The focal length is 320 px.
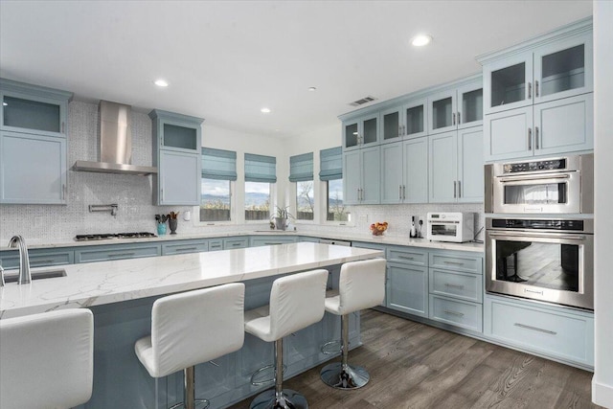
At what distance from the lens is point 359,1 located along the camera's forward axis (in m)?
2.16

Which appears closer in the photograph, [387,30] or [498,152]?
[387,30]

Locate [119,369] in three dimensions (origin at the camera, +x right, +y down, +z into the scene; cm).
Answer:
(-98, 86, 167)

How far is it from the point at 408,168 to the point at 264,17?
2.48 m

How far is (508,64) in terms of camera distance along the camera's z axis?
115 inches

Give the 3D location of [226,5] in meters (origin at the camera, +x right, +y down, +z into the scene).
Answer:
(-0.55, -1.37, 2.20)

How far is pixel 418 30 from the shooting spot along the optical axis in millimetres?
2508

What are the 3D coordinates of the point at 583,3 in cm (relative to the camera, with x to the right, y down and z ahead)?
(193, -140, 222)

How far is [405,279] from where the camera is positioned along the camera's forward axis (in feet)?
12.2

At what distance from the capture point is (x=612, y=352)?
5.31ft

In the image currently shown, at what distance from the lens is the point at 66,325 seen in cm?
115

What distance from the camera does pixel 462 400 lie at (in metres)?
2.17

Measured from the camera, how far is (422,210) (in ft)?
14.0

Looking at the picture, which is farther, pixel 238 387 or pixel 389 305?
pixel 389 305

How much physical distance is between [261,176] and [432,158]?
3210 mm

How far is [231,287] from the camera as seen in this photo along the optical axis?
62.2 inches

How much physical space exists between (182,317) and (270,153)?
4953 mm

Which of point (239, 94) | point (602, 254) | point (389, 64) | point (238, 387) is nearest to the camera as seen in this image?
point (602, 254)

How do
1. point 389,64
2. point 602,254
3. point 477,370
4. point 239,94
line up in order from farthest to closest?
point 239,94
point 389,64
point 477,370
point 602,254

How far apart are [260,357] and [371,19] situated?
8.49ft

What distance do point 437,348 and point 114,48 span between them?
3.95 meters

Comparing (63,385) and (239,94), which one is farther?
(239,94)

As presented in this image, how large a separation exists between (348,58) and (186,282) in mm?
2429
